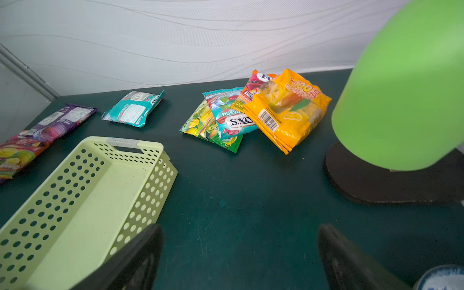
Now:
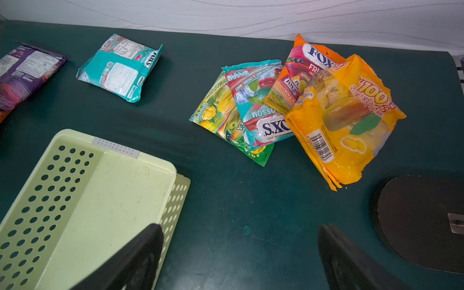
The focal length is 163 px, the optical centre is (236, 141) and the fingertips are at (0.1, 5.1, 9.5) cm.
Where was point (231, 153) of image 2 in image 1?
[211, 149]
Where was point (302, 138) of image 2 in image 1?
[256, 120]
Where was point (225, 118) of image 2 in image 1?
[205, 125]
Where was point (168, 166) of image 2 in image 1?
[157, 145]
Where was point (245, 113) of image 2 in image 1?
[217, 114]
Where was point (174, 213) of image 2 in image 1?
[161, 190]
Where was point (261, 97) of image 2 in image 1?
[229, 105]
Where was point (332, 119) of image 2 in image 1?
[278, 107]
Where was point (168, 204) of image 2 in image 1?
[155, 174]
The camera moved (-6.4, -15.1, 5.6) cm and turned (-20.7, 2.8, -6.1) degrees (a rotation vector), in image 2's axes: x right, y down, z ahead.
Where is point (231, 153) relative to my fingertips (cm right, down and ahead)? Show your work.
Match in image 1: (211, 149)
Lens distortion: small
With the camera's turn undone = (211, 149) rotated by (20.7, -2.8, 6.1) degrees = (204, 85)
Shift in y = 85 - 153 = -68 px
Pixels from centre = 85 - 141 = -56 px
Depth = (focal length · move down - pixels from centre · move ahead) / shift = (163 · (-15.1) - (-56) · 5.6) / (-68) = (-2461.3 - (-313.6)) / (-68) = -2147.7 / (-68) = 31.6 cm
Right of the camera ≈ -0.9 cm
Down from the camera ≈ 2.1 cm
Offset = (right, down, depth) - fingertips = (-0.9, 2.1, 31.6) - (0.1, 5.1, 9.5) = (-1.0, -3.0, 22.1) cm
Between the fingers? no
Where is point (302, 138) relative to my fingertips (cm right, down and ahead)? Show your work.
Match in image 1: (256, 120)
Lens distortion: small
With the camera's turn undone = (256, 120) rotated by (20.7, -2.8, 6.1) degrees = (256, 57)
Shift in y = 57 - 138 = -81 px
Pixels from centre = 57 - 141 = -84 px
Depth = (focal length · move down - pixels from centre · move ahead) / shift = (163 · (-15.1) - (-84) · 5.6) / (-81) = (-2461.3 - (-470.4)) / (-81) = -1990.9 / (-81) = 24.6 cm
Right of the camera = (x - centre x) · depth / focal length = (302 - 236) · 24.6 / 163 = 10.0 cm
Down from the camera = (y - centre y) · depth / focal length = (138 - 141) · 24.6 / 163 = -0.5 cm
Offset = (right, down, depth) - fingertips = (10.0, -0.5, 24.6) - (0.1, 5.1, 9.5) = (9.9, -5.6, 15.1) cm
Between the fingers? no
